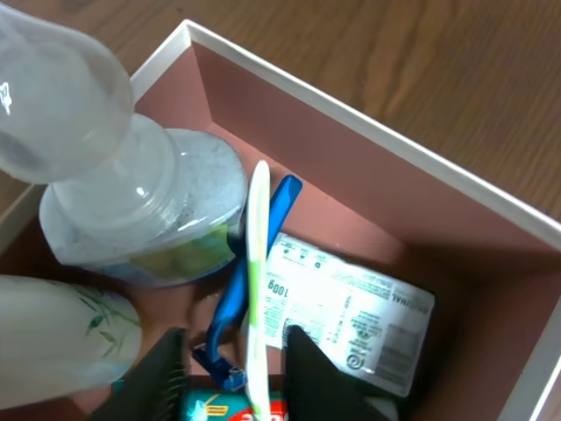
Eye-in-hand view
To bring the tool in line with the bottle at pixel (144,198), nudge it left.
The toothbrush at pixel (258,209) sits 0.099 meters from the gripper's fingertips.
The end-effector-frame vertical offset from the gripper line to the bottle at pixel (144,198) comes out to 0.025 meters up.
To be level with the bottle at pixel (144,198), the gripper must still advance 0.035 meters.
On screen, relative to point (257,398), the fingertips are higher.
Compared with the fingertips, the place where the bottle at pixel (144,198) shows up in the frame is higher.
